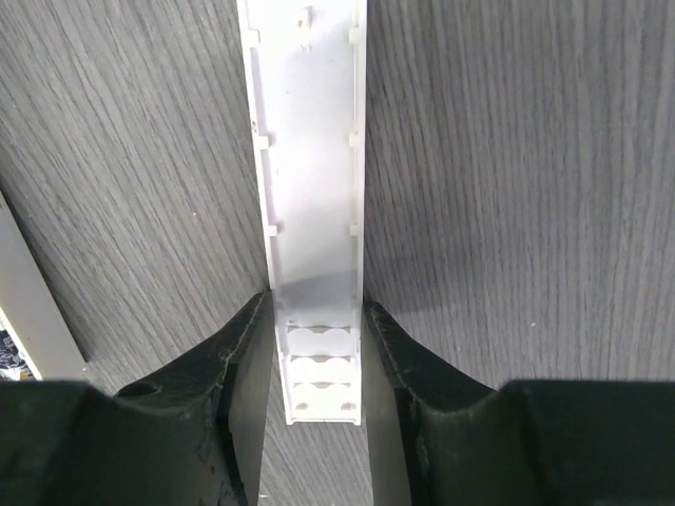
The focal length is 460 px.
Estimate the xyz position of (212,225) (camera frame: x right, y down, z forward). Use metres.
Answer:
(-0.037, -0.008, 0.135)

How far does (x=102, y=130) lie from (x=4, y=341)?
0.071m

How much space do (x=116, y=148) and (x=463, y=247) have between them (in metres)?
0.103

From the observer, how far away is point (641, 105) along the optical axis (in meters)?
0.117

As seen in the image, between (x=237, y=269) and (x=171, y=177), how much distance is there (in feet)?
0.114

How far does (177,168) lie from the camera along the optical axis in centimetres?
12.6

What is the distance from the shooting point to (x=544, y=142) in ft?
0.399

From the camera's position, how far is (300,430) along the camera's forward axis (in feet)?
0.612

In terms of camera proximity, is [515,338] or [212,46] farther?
[515,338]

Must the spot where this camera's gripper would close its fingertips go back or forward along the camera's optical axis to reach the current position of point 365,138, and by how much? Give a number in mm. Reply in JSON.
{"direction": "back", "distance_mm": 30}

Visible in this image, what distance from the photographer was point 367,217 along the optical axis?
13.4cm

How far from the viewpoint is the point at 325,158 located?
122mm

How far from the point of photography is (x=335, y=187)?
126mm

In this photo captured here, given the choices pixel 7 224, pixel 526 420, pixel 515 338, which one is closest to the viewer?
pixel 526 420

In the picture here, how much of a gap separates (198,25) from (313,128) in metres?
0.036

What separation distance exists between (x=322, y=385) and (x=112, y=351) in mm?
78

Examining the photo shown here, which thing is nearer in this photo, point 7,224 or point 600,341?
point 7,224

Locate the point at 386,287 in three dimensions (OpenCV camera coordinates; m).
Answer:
(0.016, 0.011, 0.147)

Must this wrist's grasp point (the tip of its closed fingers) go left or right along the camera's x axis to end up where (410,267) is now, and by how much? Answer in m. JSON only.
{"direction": "right", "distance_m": 0.029}

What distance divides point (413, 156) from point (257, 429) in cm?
7.9

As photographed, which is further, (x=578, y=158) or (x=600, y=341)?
(x=600, y=341)

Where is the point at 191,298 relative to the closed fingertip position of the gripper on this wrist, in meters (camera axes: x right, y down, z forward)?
(-0.042, -0.002, 0.001)

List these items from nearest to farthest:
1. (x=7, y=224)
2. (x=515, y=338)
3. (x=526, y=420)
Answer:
(x=526, y=420)
(x=7, y=224)
(x=515, y=338)

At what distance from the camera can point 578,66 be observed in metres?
0.111

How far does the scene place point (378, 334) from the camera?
106mm

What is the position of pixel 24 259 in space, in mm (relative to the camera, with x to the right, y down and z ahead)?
(-95, 2, 135)

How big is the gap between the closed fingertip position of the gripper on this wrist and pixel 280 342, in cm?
1.9
